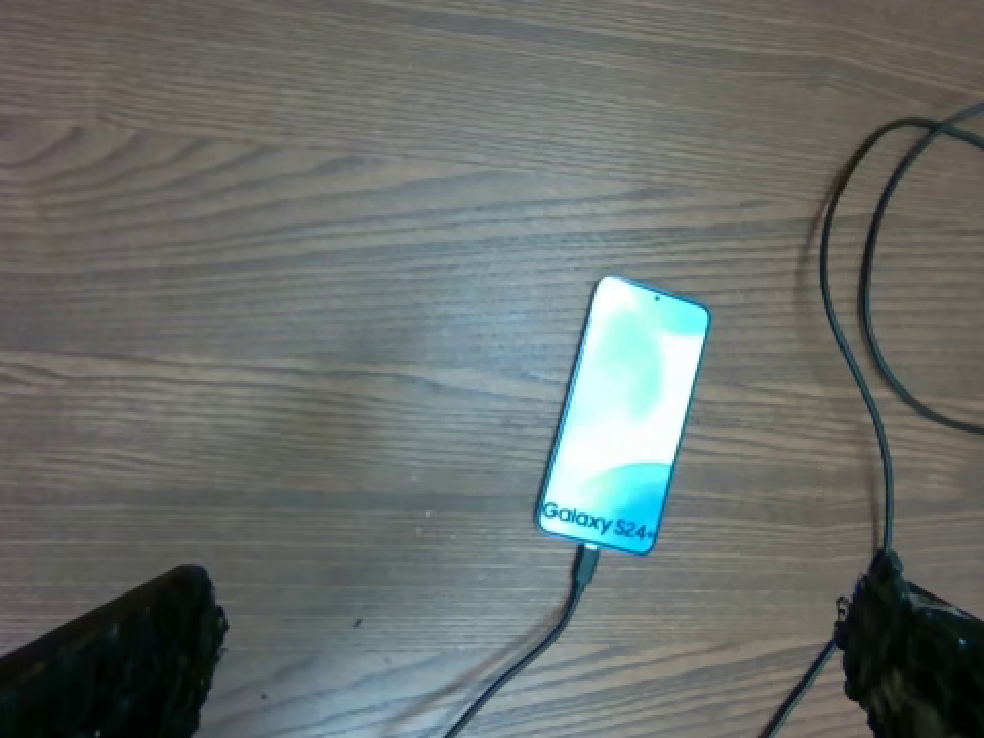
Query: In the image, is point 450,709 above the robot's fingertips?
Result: no
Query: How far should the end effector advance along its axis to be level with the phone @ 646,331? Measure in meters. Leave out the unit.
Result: 0.304
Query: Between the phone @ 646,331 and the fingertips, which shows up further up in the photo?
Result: the phone @ 646,331
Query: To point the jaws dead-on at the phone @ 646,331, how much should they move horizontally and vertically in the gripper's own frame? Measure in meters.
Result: right: 0.062, down: 0.085
